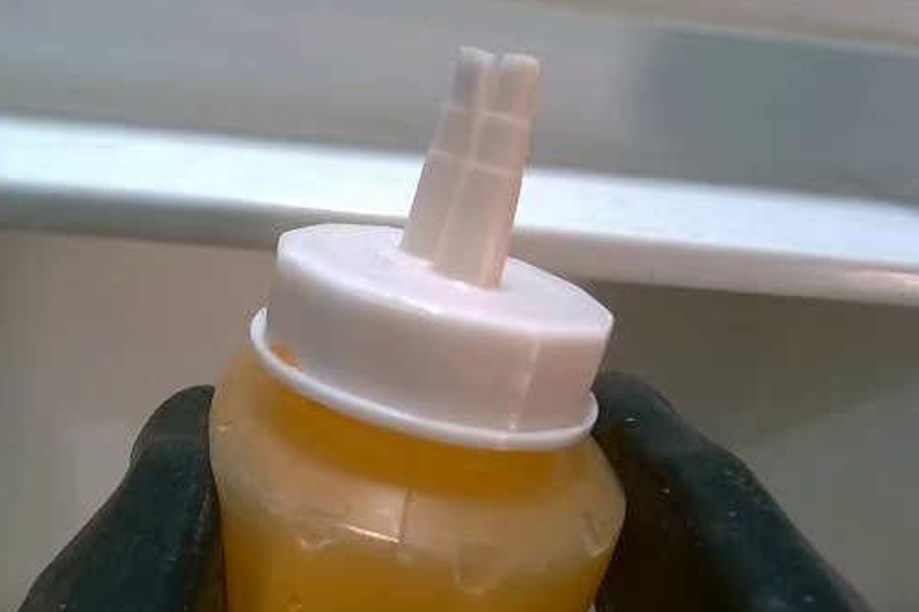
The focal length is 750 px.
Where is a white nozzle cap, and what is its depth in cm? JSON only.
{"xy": [416, 329], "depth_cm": 5.9}
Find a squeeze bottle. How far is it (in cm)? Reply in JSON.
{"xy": [423, 504], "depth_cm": 6.3}
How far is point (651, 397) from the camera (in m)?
0.08
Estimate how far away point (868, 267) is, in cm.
14.3
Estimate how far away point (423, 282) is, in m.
0.06
